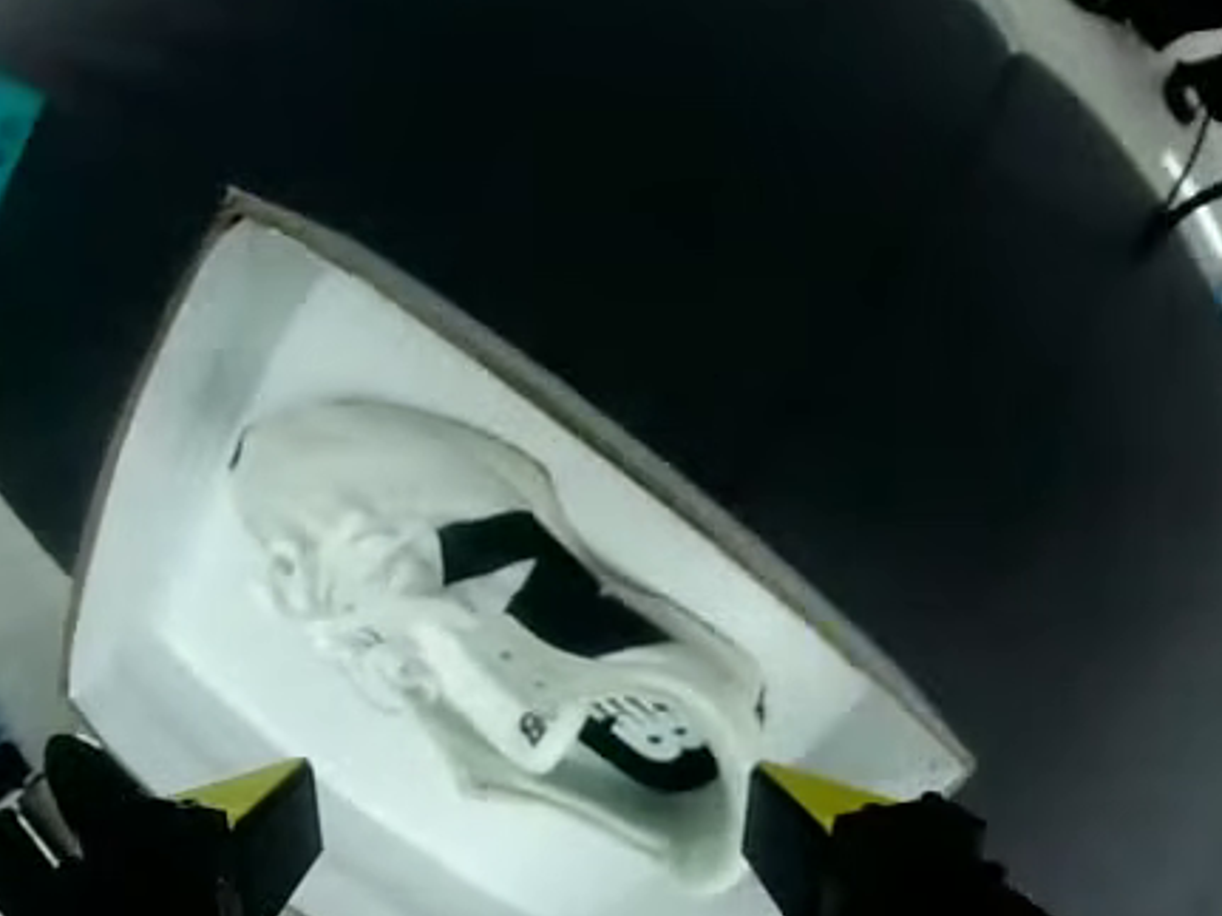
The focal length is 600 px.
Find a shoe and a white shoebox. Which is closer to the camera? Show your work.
Shoe: pixel (429, 560), depth ≈ 22.8 cm
White shoebox: pixel (511, 906), depth ≈ 36.1 cm
Depths: 22.8 < 36.1
Closer to the camera: shoe
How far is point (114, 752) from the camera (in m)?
0.266
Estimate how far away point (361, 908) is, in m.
0.290
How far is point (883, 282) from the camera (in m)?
0.239
